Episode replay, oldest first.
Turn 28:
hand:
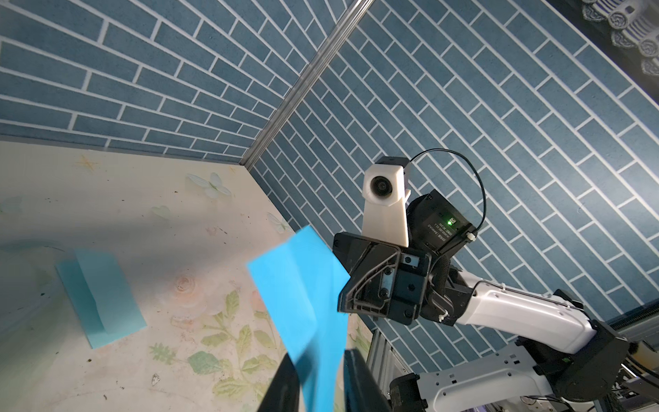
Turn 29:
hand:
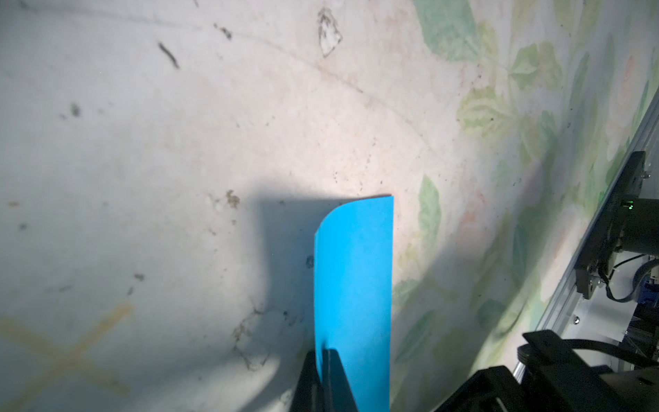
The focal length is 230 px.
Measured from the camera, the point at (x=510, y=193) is 16.5 cm away.
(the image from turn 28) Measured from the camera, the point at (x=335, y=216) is 76.8 cm away.
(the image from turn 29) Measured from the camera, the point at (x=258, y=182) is 7.3 cm away.
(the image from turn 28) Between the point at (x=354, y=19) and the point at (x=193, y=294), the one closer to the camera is the point at (x=193, y=294).
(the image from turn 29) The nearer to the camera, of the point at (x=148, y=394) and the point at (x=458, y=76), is the point at (x=148, y=394).
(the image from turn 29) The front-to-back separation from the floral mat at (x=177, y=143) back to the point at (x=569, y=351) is 5.7 cm.
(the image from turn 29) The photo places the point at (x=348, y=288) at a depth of 9.7 cm.
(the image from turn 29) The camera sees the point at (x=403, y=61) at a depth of 9.9 cm.
